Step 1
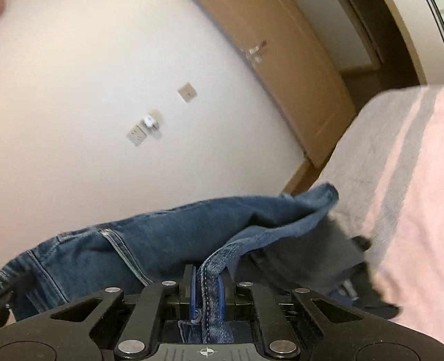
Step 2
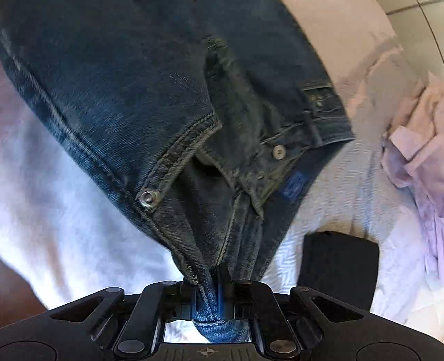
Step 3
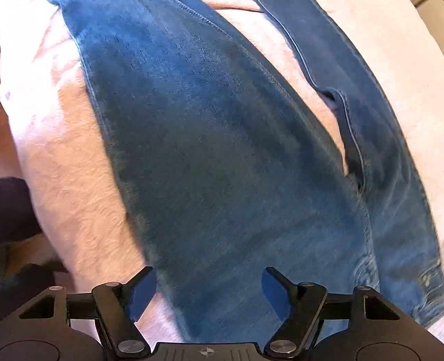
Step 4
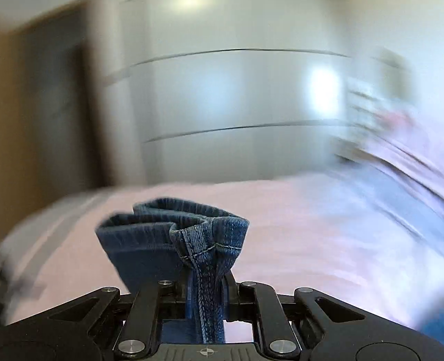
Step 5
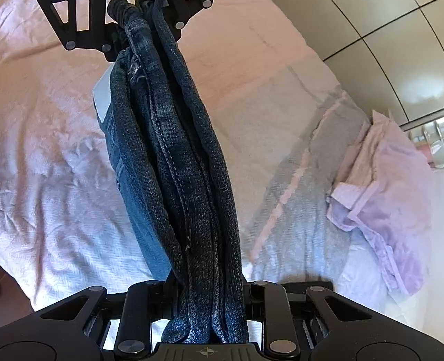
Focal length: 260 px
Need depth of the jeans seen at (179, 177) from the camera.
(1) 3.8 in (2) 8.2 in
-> (1)
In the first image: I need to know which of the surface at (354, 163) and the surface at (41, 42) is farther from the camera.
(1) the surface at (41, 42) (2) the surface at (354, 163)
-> (1)
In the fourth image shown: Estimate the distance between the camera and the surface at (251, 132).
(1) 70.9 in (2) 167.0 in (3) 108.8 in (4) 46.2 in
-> (1)
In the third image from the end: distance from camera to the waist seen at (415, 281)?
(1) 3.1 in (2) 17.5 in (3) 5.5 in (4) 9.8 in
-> (4)
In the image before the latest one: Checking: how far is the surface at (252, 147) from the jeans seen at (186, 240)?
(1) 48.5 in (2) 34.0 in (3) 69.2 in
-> (3)
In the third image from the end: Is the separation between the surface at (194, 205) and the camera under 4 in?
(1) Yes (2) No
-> (2)
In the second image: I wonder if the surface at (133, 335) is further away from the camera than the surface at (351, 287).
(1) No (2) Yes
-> (1)
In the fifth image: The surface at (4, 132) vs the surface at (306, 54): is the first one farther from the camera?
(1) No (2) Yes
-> (1)
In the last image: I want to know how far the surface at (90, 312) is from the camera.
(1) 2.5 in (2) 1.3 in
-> (1)
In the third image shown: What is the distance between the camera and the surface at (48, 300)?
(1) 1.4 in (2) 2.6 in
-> (2)
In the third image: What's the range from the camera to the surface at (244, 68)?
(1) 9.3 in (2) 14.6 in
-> (1)
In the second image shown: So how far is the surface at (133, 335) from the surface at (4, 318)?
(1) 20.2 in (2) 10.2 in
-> (2)
